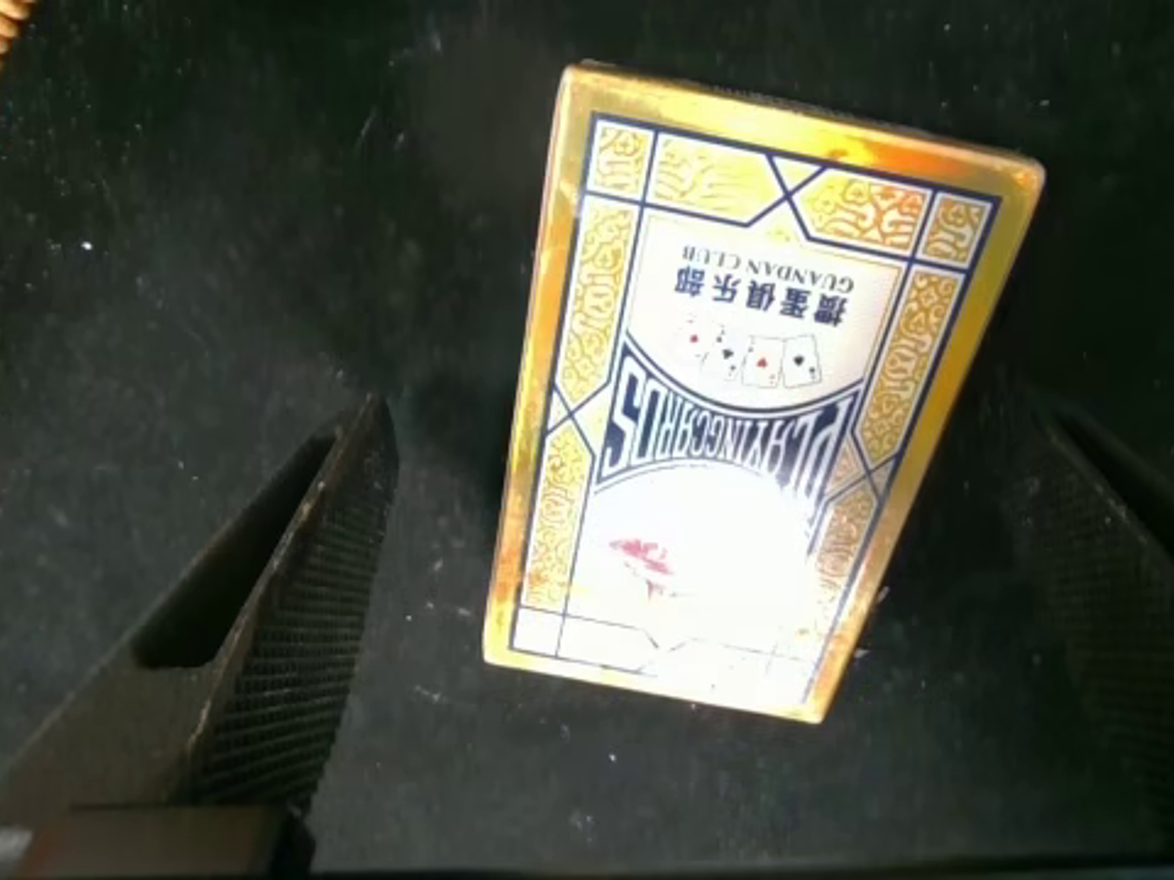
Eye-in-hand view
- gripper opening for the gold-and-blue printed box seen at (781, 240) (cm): 6.2
